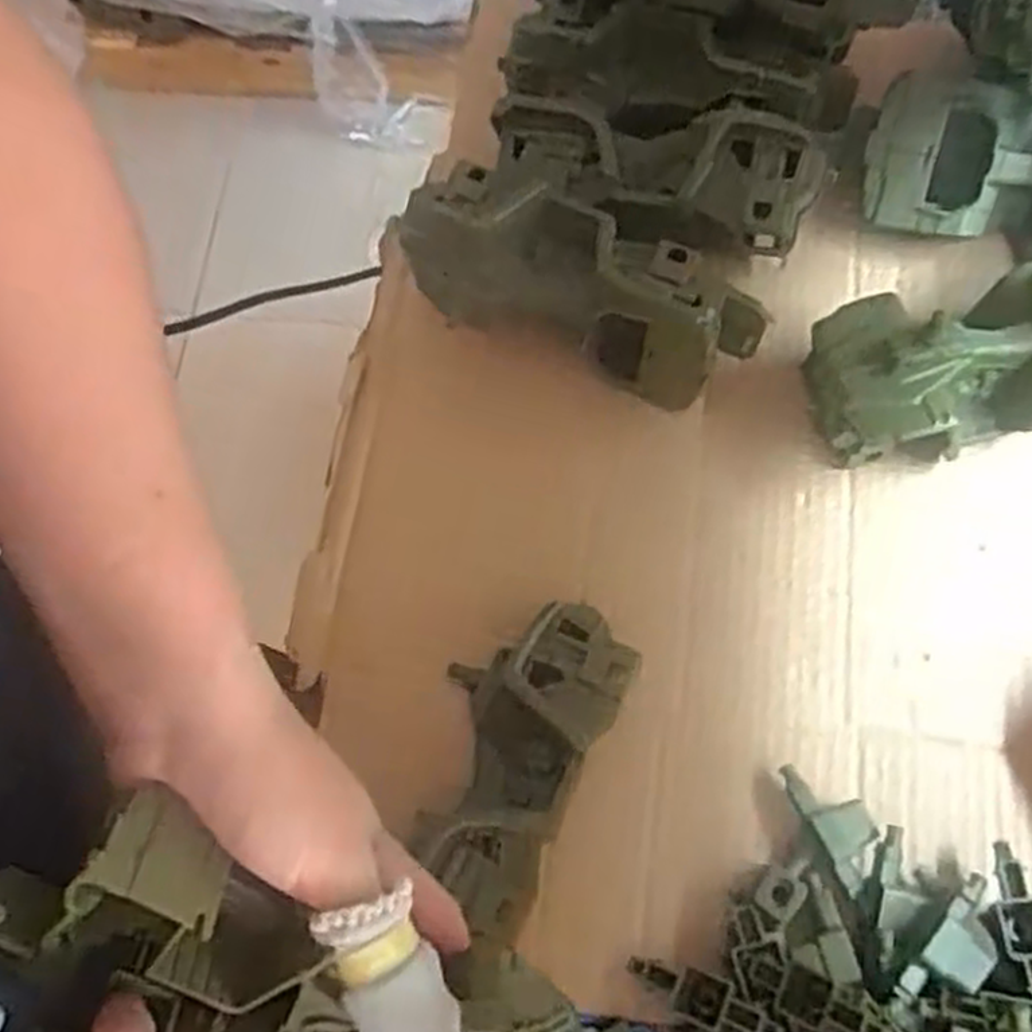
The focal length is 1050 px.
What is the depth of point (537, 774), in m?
0.452
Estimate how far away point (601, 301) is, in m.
0.511
